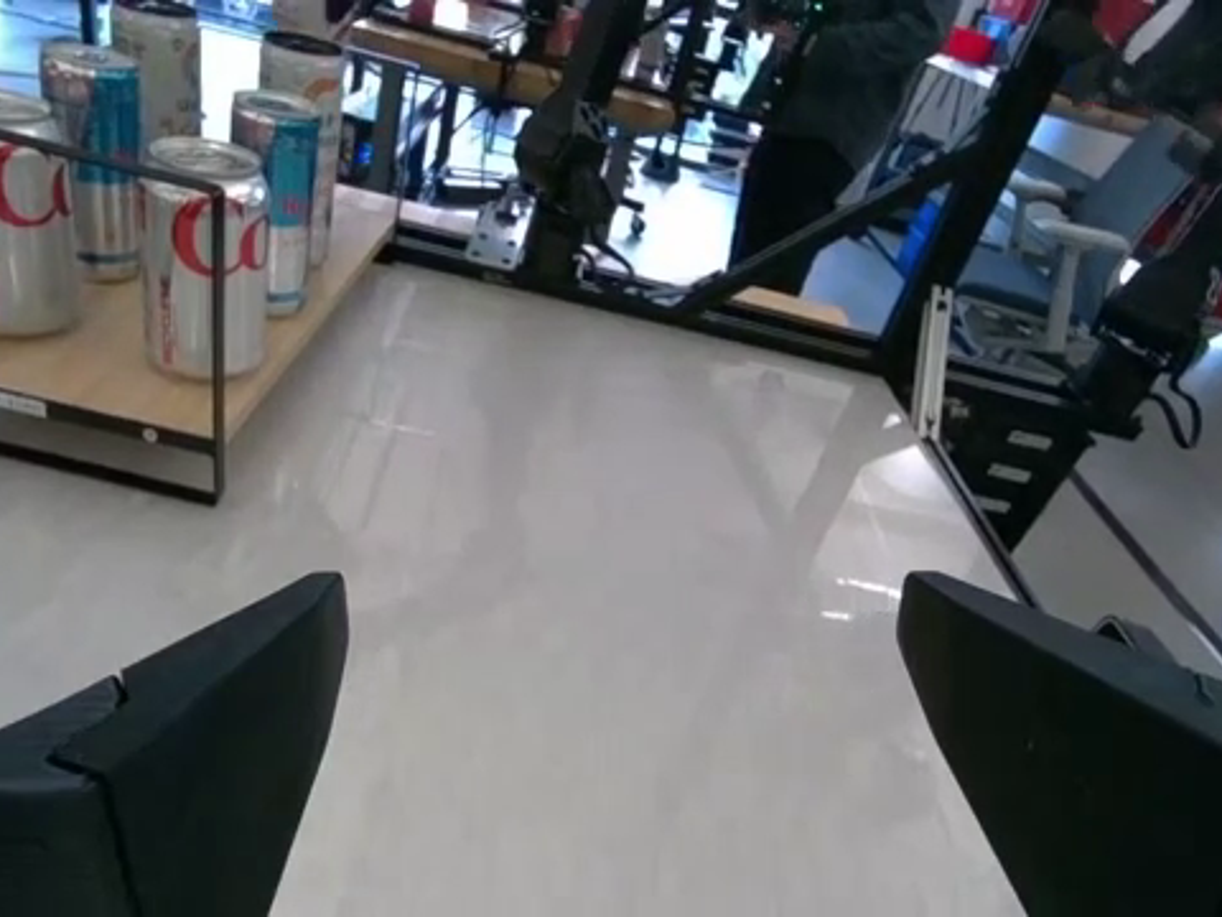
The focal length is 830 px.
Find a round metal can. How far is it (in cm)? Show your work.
Position in the image: (273, 115)
Edges: (274, 92), (274, 314)
Apparent span = 314 − 92 = 222 px
True span ≈ 13.8 cm
Distance from the camera = focal length × true span ÷ apparent span = 830 × 13.8 ÷ 222 = 51.6 cm
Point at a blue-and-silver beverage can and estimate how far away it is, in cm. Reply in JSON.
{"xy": [87, 75], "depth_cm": 47.7}
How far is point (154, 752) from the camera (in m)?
0.064
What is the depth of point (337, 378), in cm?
61.8
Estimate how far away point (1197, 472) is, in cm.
301.8
